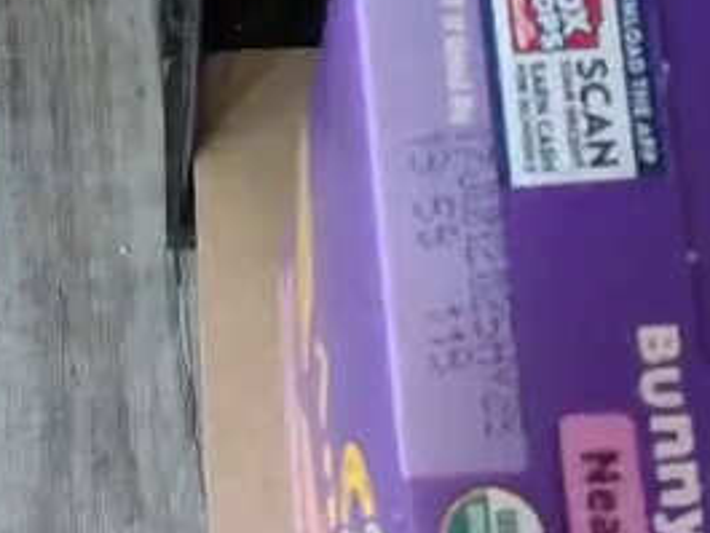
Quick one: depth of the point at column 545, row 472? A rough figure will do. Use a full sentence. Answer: The distance between the lens and the point at column 545, row 472 is 6 in.
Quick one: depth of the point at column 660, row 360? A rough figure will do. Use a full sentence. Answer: The distance between the lens and the point at column 660, row 360 is 6 in.
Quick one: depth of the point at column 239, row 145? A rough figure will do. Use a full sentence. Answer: The distance between the lens and the point at column 239, row 145 is 14 in.
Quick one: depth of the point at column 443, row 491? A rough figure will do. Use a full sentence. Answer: The distance between the lens and the point at column 443, row 491 is 6 in.
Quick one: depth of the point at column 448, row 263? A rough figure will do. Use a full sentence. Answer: The distance between the lens and the point at column 448, row 263 is 6 in.
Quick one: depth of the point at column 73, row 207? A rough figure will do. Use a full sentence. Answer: The distance between the lens and the point at column 73, row 207 is 17 in.
